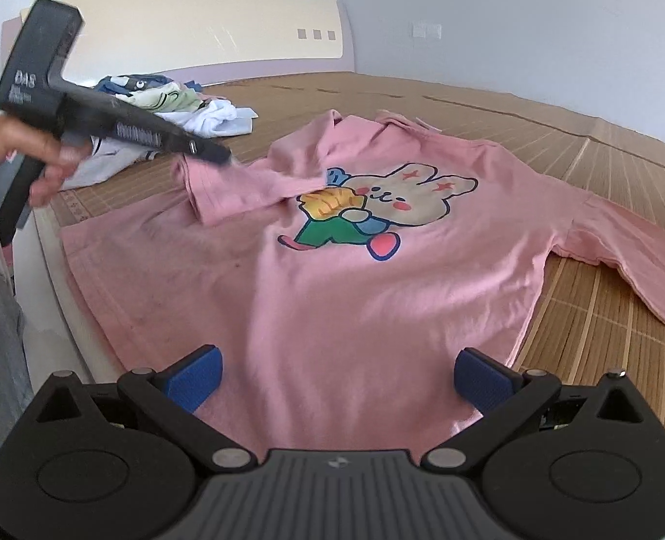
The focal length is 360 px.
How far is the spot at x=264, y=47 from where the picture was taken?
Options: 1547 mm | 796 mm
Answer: 1547 mm
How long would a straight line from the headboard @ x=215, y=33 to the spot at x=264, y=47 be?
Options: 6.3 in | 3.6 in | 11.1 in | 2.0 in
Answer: 11.1 in
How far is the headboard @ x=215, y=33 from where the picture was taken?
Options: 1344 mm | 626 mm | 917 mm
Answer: 1344 mm
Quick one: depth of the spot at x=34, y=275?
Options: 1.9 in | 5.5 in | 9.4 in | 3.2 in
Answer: 9.4 in
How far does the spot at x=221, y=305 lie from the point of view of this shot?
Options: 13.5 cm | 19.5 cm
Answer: 19.5 cm
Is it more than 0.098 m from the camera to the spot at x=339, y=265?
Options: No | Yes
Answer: Yes
